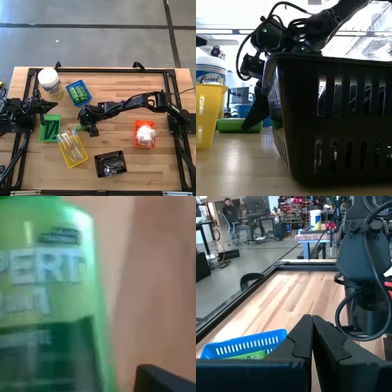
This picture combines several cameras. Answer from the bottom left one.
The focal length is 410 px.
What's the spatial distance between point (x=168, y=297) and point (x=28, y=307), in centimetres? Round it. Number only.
5

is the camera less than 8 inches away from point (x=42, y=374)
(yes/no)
Yes

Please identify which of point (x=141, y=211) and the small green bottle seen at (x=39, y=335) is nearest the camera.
small green bottle seen at (x=39, y=335)

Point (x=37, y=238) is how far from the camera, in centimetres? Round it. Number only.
9

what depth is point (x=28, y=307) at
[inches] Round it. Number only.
3

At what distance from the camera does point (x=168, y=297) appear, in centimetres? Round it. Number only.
13

